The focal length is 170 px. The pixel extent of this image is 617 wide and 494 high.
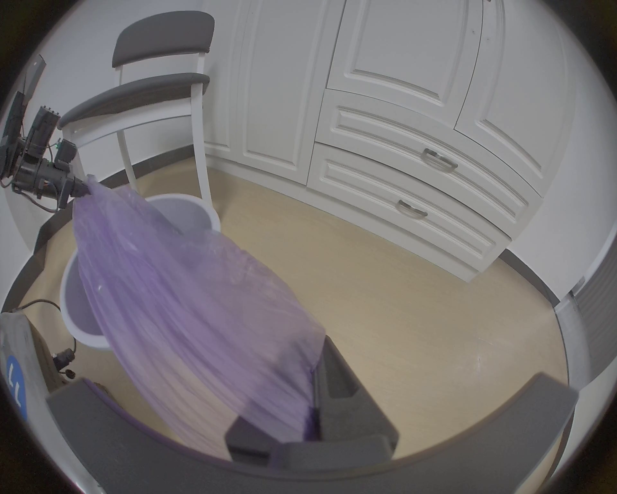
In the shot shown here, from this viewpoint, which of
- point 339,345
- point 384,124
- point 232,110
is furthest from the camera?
point 232,110

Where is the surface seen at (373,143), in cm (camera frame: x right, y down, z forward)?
(20.0, -31.9, 44.1)

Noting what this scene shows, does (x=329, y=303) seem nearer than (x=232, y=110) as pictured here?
Yes

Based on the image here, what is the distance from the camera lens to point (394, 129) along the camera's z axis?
0.39m

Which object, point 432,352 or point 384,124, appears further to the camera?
point 384,124

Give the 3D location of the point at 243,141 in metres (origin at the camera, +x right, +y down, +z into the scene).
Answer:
(-0.300, -0.482, 0.652)

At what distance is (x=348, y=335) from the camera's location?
34.1cm

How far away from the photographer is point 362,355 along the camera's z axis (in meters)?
0.31

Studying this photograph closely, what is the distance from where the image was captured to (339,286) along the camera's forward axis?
43.5cm

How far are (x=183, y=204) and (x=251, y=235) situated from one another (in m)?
0.31

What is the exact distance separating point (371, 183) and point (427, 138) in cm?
22.8

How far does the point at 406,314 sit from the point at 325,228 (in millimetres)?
390

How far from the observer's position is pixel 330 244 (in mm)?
550

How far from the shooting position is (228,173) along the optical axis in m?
0.83

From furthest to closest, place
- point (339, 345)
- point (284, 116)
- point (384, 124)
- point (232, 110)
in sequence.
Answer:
point (232, 110) > point (284, 116) > point (384, 124) > point (339, 345)

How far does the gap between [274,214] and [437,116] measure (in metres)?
0.62

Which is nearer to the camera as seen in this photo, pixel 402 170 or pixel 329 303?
pixel 329 303

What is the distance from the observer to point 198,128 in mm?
286

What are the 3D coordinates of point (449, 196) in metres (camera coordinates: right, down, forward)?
(0.437, -0.160, 0.410)

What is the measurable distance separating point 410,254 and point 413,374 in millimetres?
431

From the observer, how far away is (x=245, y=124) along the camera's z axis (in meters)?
0.59

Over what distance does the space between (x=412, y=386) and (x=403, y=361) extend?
0.211ft

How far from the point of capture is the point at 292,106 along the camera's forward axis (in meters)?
0.47
